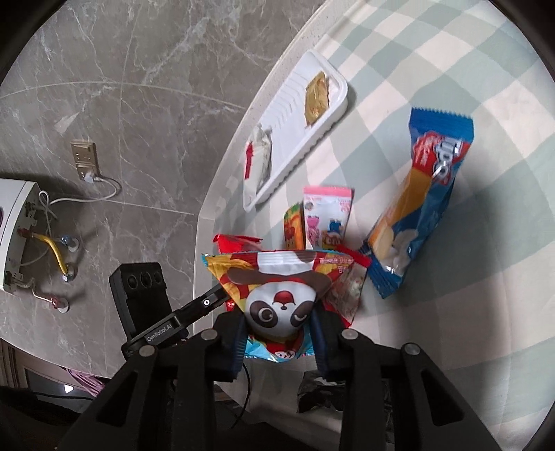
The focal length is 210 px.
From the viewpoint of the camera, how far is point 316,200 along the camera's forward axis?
0.665 ft

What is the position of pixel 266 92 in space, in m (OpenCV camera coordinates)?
(-0.023, -0.293, 0.352)

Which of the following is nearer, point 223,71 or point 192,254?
point 223,71

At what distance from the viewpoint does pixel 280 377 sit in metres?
0.25

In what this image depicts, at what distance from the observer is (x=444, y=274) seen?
0.11 m

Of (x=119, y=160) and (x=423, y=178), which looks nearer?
(x=423, y=178)

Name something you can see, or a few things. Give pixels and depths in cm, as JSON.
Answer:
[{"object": "panda snack bag", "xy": [277, 294], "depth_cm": 10.0}, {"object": "pink cartoon packet", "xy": [324, 216], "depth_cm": 19.7}, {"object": "blue cake bar", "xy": [416, 211], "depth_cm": 10.6}]

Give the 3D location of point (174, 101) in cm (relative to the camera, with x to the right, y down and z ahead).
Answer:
(-22.3, -29.4, 34.6)

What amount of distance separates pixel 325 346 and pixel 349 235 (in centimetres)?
13.7

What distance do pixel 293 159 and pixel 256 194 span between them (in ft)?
0.31

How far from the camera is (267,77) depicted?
0.33 m

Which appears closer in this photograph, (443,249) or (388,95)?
(443,249)

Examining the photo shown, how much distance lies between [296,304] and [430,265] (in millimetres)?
100

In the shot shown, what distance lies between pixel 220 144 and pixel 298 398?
532mm

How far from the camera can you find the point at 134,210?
0.63m

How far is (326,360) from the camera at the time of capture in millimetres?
67

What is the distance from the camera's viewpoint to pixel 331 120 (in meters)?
0.22

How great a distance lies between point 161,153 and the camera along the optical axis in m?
0.47
